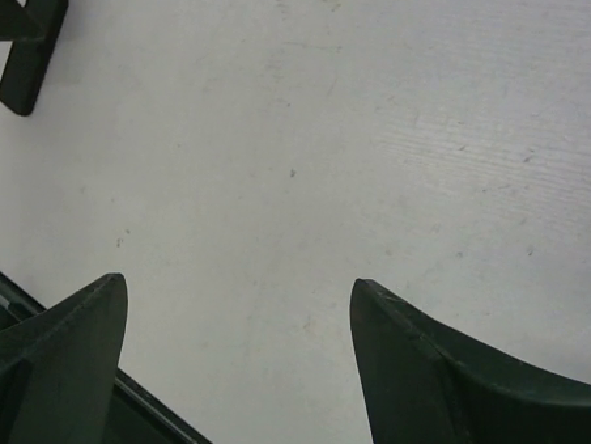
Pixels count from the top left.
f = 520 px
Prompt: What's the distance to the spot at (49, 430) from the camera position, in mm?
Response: 88 millimeters

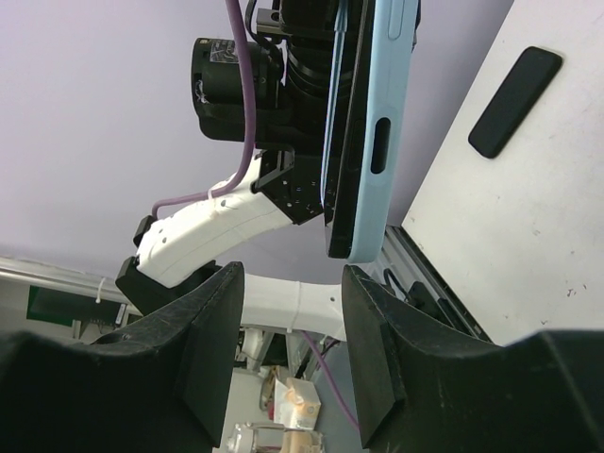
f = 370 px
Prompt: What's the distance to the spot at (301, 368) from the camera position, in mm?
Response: 1063 millimeters

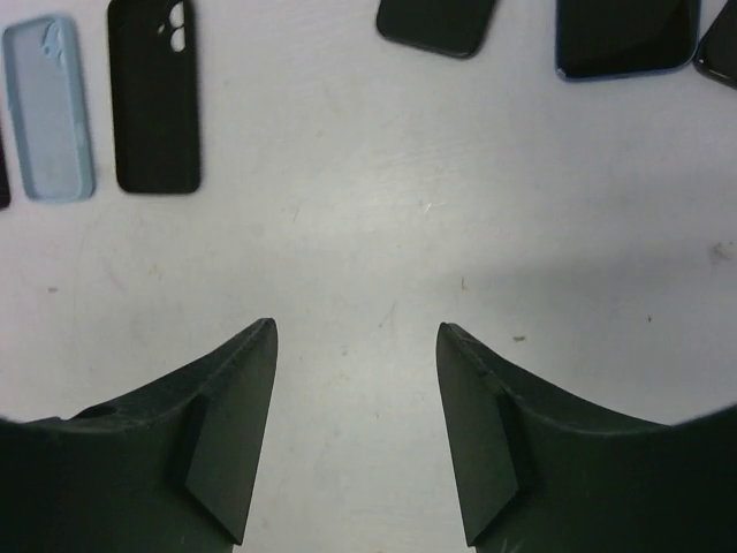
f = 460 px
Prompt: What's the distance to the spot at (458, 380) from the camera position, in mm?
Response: 116 millimeters

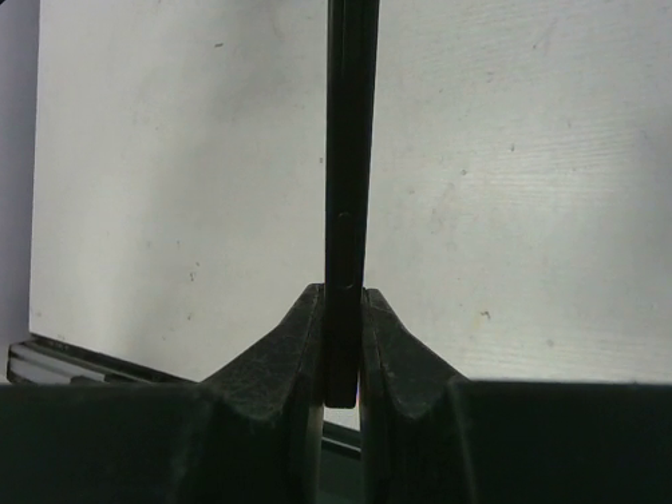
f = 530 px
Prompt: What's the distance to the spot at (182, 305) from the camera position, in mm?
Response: 562 millimeters

